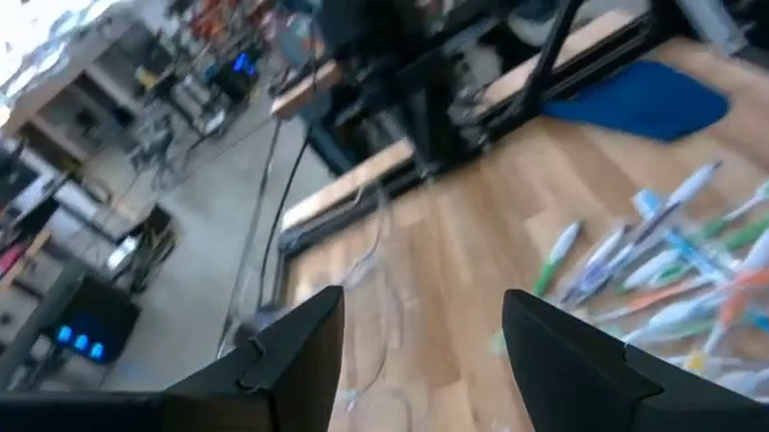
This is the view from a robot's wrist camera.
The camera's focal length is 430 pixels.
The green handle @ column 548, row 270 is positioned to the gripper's right.
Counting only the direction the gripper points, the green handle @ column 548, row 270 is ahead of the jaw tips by 34.9 cm.
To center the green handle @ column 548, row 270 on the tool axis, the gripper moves 17.1 cm right and 14.2 cm down.
